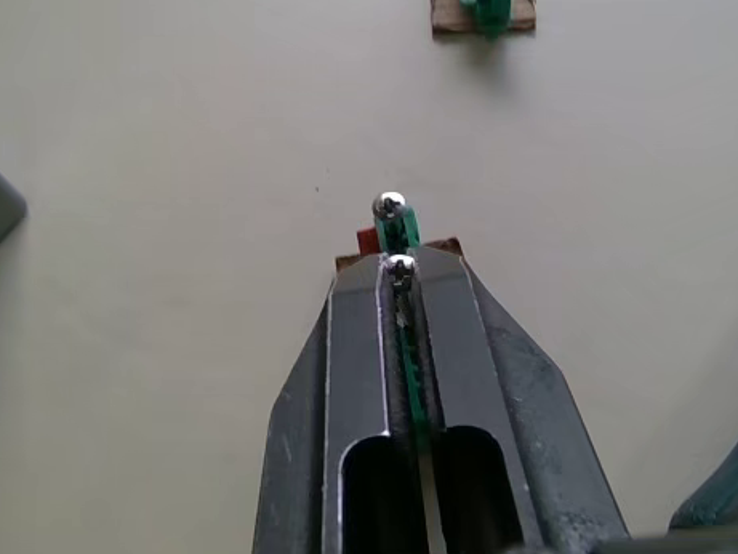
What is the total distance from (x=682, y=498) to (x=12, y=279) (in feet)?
0.470

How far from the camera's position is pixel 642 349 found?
0.381ft

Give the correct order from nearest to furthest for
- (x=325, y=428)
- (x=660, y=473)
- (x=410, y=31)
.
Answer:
(x=325, y=428)
(x=660, y=473)
(x=410, y=31)

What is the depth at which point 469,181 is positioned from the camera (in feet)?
0.439

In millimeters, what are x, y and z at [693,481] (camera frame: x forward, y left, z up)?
(107, -54, -34)

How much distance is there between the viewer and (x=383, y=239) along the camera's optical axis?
0.366 ft

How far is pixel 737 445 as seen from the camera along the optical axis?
10.3 cm

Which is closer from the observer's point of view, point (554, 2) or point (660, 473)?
point (660, 473)

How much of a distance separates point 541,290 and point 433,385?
0.194ft

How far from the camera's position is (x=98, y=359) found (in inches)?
5.05

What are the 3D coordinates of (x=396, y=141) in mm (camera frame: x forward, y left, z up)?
(139, -6, 30)

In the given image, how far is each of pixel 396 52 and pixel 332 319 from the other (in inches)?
3.77

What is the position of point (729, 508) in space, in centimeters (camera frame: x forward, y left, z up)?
(9.1, -5.1, -3.3)

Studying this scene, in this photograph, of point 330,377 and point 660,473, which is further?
point 660,473

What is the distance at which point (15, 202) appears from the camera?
0.146 m

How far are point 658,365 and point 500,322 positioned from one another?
5.5cm

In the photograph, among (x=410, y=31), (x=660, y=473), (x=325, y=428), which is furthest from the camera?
(x=410, y=31)

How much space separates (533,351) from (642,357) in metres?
0.055

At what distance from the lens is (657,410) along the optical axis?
111mm

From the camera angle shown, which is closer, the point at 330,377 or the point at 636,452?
the point at 330,377

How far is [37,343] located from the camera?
13.3 centimetres

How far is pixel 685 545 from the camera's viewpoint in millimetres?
47
